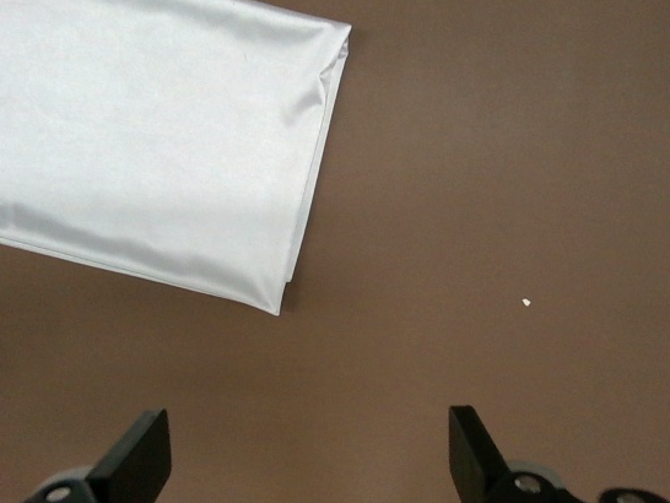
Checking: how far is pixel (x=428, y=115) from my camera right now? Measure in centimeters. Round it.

Around 55 cm

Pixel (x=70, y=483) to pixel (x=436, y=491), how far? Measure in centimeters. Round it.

Around 62 cm

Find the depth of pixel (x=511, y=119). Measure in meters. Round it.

Around 0.55 m

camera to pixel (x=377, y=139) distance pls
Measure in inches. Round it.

Around 22 in

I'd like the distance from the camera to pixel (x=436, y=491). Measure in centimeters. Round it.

Around 64 cm

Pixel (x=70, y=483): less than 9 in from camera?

Yes

